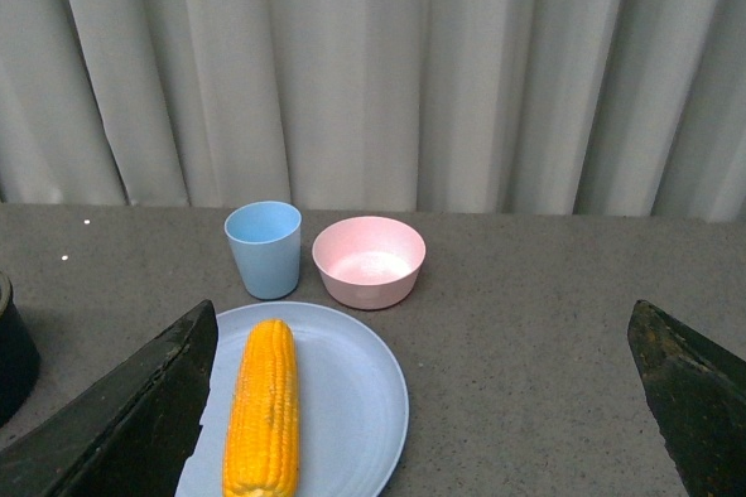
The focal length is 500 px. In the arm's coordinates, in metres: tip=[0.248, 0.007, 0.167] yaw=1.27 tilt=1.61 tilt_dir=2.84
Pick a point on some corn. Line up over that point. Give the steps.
Corn: pixel (260, 462)
Where the gripper would land: below the image
Offset right in the image ~ -0.086 m
Offset up in the image ~ 0.125 m
Image right, in the arm's axes = (cos(yaw), sin(yaw)) = (cos(1.27), sin(1.27)) = (0.296, 0.955)
Image up, in the arm's axes = (-sin(yaw), cos(yaw)) = (-0.955, 0.296)
Move = offset right * image right + offset up * image up = -0.086 * (0.296, 0.955) + 0.125 * (-0.955, 0.296) = (-0.145, -0.045) m
New position = tip + move = (0.248, 0.007) + (-0.145, -0.045) = (0.103, -0.038) m
Distance to move = sqrt((-0.145)**2 + (-0.045)**2) = 0.152 m
Lined up to begin with (within 0.02 m)? 0.152 >= 0.02, so no
